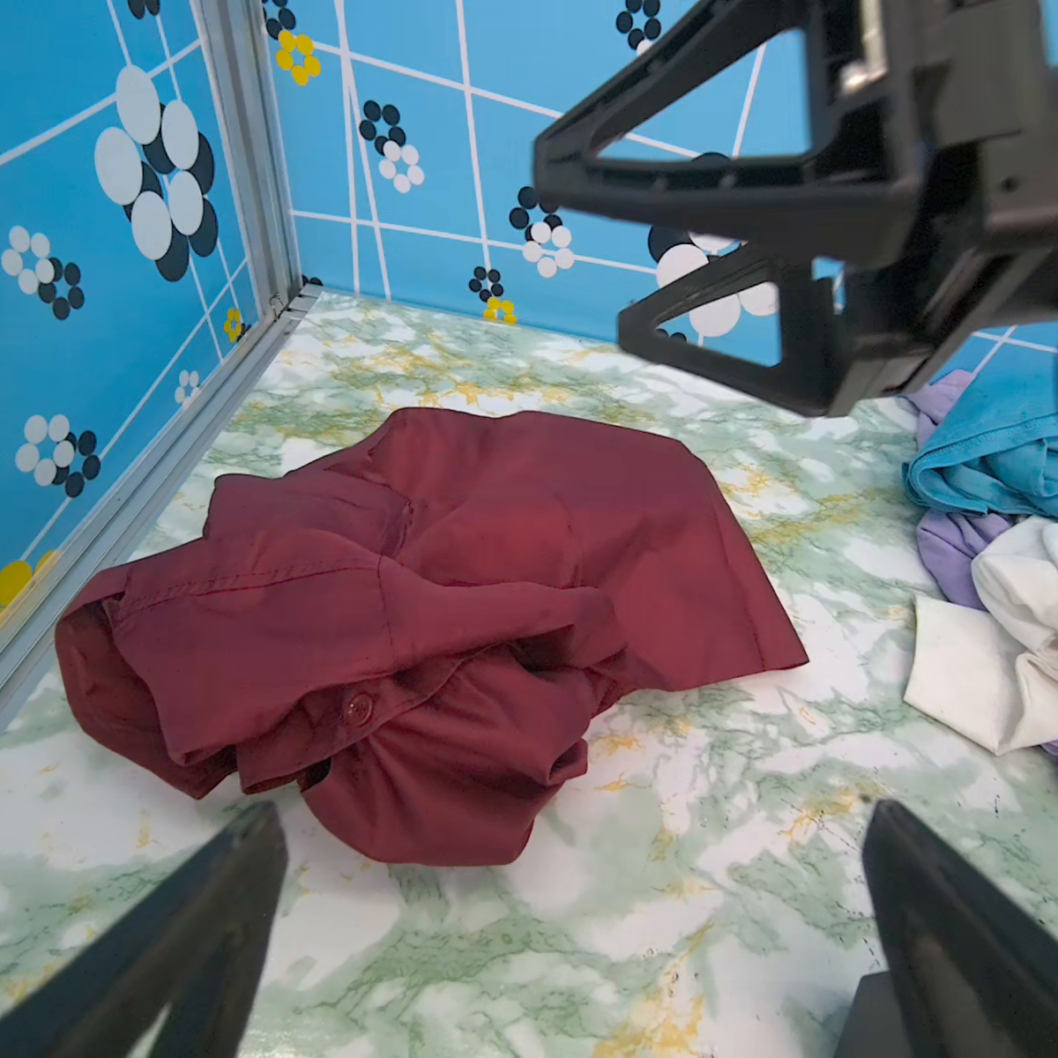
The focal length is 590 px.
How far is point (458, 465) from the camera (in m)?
0.442
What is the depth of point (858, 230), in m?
0.126
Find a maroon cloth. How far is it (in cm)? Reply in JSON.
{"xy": [413, 604], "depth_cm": 25.1}
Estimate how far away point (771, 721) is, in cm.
37.8
